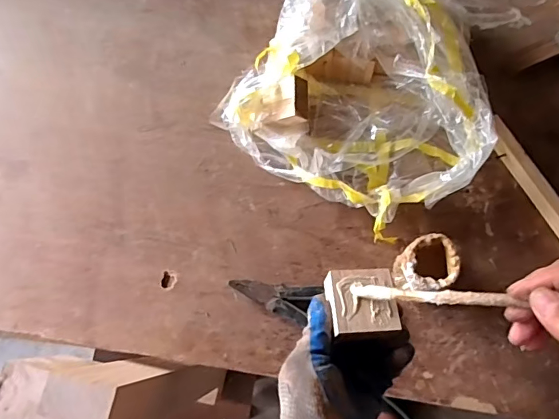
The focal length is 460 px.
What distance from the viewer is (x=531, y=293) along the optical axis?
11.81 inches

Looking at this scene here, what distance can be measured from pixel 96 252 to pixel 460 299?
47.4cm

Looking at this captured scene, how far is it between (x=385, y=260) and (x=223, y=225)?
0.736 feet

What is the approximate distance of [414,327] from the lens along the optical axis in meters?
0.58

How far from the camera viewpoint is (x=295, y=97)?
2.017ft

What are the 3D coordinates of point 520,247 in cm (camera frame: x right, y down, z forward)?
(32.7, 5.1, 60.2)

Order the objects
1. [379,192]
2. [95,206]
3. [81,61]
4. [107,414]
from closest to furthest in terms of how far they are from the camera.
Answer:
[107,414] → [379,192] → [95,206] → [81,61]

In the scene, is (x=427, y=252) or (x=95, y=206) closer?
(x=427, y=252)

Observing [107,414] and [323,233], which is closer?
[107,414]

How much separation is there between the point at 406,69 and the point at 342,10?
4.44 inches

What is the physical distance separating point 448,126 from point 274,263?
0.29m

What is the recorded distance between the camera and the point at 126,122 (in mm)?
691

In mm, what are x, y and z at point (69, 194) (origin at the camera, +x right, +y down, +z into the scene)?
(-294, -21, 658)

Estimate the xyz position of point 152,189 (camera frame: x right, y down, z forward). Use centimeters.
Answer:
(-17.8, -2.9, 65.3)

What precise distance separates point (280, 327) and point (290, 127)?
0.27 meters

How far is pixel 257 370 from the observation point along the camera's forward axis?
0.57 meters

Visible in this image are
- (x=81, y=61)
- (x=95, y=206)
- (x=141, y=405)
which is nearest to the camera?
(x=141, y=405)

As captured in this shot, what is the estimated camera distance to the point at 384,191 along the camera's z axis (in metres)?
0.58

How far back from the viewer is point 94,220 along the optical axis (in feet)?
2.10

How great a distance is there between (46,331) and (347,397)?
15.91 inches

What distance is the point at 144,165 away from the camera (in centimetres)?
66.6

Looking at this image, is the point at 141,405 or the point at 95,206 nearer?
the point at 141,405

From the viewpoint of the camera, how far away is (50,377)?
1.388ft
